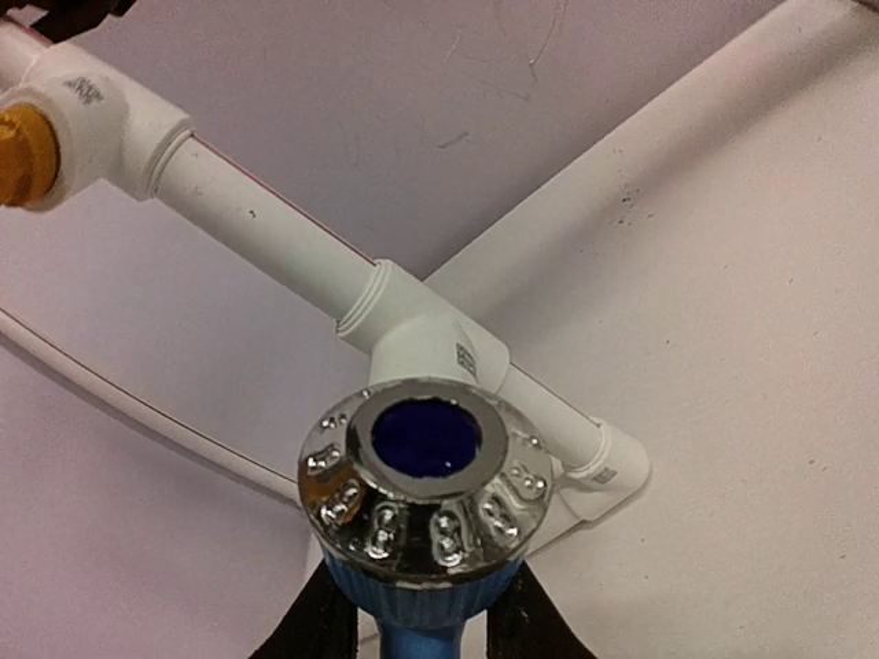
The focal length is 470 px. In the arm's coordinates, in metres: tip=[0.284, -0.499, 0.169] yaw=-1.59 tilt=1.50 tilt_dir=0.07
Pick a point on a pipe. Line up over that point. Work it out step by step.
Pipe: at (236, 209)
Going straight down, the gripper lands at: (717, 633)
Gap right in the image: about 0.004 m
Gap up in the image: about 0.079 m
Image right, in the arm's axes = (cos(yaw), sin(yaw)) = (cos(-1.59), sin(-1.59)) = (-0.019, -1.000)
Image up, in the arm's axes = (-sin(yaw), cos(yaw)) = (1.000, -0.019)
Move = gap right * image right + gap up * image up = 0.004 * (-0.019, -1.000) + 0.079 * (1.000, -0.019) = (0.079, -0.006) m
Target = tip + move = (0.284, -0.499) + (0.079, -0.006) = (0.363, -0.505) m
Distance to move = sqrt(0.079^2 + (-0.006)^2) = 0.079 m
Lined up already (within 0.02 m)? 0.079 >= 0.02, so no
